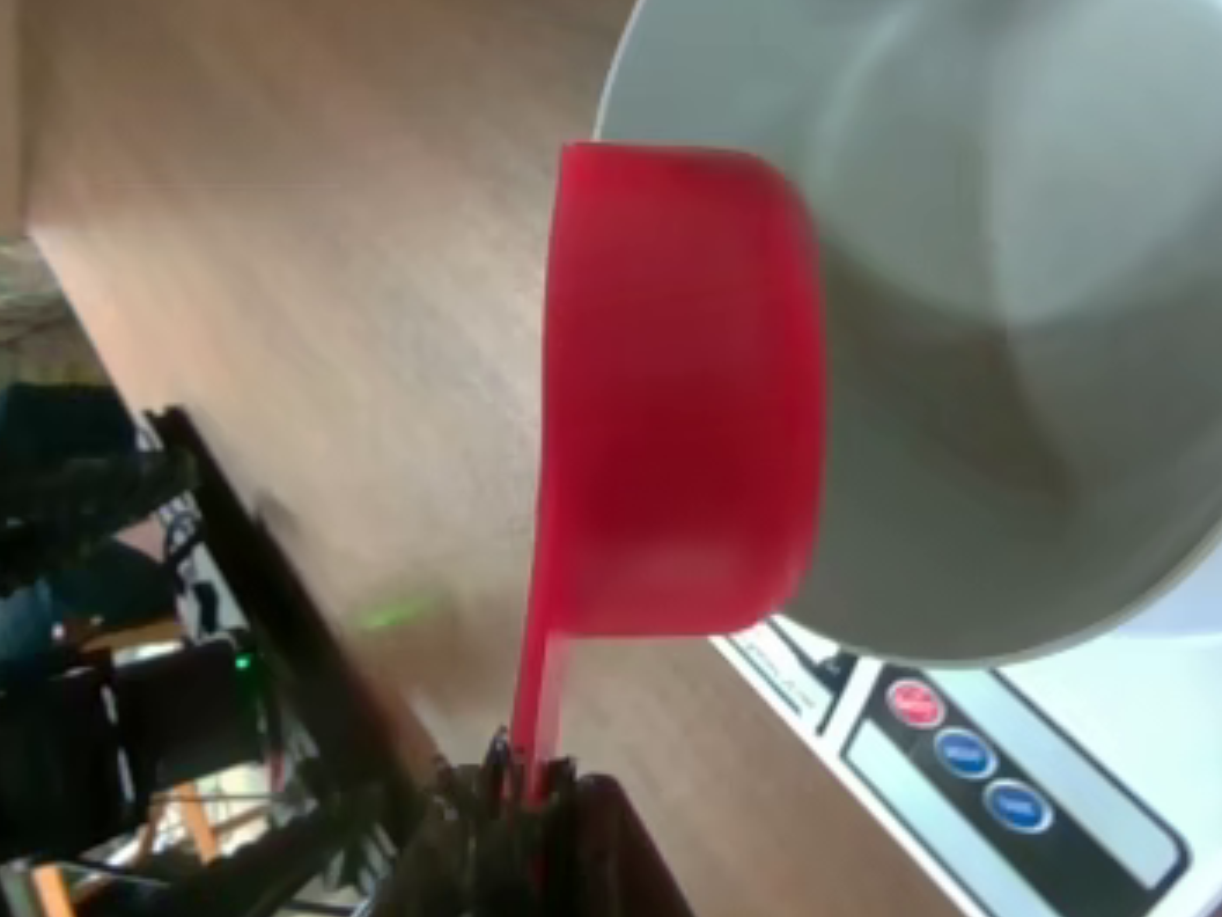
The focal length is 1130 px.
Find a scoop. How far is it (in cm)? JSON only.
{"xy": [682, 352], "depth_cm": 11.3}
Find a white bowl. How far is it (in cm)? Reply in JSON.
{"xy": [959, 15], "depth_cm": 18.6}
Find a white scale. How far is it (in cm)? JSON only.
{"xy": [1084, 779], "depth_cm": 21.4}
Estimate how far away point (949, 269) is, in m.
0.20
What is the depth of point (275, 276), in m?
0.53
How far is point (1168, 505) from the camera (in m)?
0.16
